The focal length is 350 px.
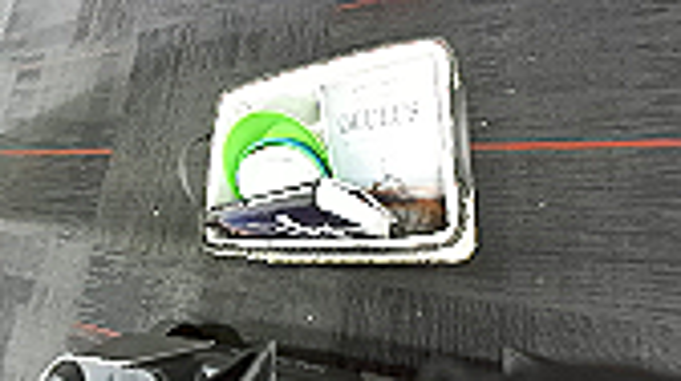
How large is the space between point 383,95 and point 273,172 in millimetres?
207

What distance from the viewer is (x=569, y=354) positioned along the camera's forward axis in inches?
18.89

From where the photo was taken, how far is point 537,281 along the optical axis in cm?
51.4

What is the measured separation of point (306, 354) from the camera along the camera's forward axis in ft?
2.064

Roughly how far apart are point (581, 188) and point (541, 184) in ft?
0.171

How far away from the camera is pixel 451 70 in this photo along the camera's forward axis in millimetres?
465

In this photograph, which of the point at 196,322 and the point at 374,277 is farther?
the point at 196,322

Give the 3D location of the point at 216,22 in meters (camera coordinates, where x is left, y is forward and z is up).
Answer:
(0.293, 0.910, 0.443)

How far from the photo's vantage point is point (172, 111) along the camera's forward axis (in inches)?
35.55

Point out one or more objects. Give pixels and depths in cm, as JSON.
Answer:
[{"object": "pale printed card", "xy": [391, 123], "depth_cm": 51.4}]

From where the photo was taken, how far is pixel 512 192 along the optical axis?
55.3 centimetres

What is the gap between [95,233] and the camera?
3.005 feet

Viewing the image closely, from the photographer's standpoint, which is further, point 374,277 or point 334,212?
point 374,277

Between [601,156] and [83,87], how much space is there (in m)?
1.320

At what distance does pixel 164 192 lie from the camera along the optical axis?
85.1 cm

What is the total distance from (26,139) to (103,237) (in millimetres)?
557

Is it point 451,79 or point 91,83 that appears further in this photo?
point 91,83

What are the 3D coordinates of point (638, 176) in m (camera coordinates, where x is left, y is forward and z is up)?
(-0.431, 0.492, 0.024)
